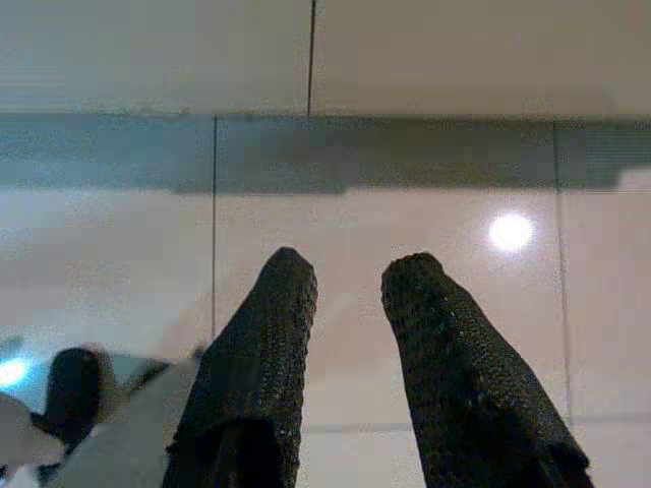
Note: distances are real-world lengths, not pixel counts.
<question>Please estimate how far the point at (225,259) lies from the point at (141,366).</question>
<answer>The distance is about 20.7cm.</answer>
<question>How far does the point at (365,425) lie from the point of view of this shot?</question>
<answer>The depth is 61.7cm.</answer>
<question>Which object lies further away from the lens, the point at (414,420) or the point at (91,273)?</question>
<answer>The point at (91,273) lies farther out.</answer>
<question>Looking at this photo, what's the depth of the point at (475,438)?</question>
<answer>Depth: 6.1cm.</answer>
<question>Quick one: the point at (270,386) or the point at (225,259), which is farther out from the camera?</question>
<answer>The point at (225,259).</answer>
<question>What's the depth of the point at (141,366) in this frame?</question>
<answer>The camera is 63.1cm from the point at (141,366).</answer>
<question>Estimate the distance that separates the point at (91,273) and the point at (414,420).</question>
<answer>Straight line: 67.9cm.</answer>
